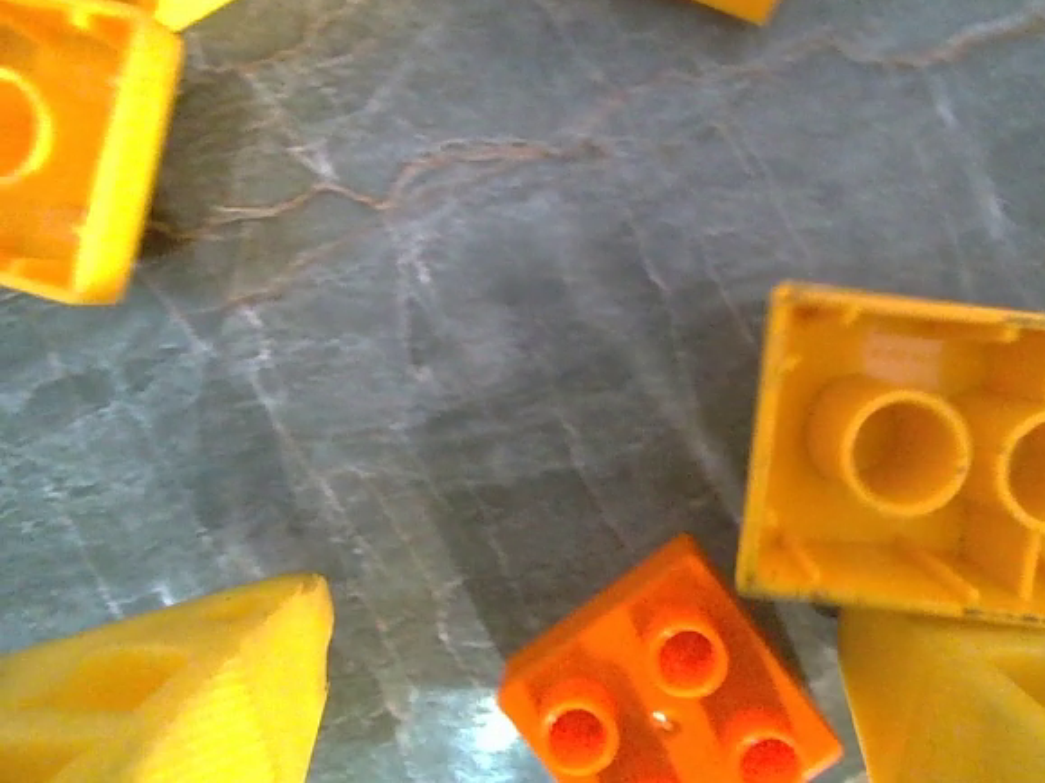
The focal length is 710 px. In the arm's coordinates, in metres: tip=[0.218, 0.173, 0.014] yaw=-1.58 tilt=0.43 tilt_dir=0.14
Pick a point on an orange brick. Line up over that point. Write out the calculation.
Orange brick: at (656, 684)
Going straight down, the gripper lands at: (587, 609)
Offset right in the image ≈ 0.009 m
Offset up in the image ≈ -0.006 m
Image right, in the arm's axes = (cos(yaw), sin(yaw)) = (cos(-1.58), sin(-1.58)) = (-0.009, -1.000)
Image up, in the arm's axes = (-sin(yaw), cos(yaw)) = (1.000, -0.009)
Move = offset right × image right + offset up × image up = 0.009 × (-0.009, -1.000) + (-0.006) × (1.000, -0.009) = (-0.006, -0.009) m
New position = tip + move = (0.218, 0.173) + (-0.006, -0.009) = (0.212, 0.164) m
Length of the move = √((-0.006)² + (-0.009)²) = 0.011 m
Lined up to begin with (within 0.02 m)? 0.011 < 0.02, so yes
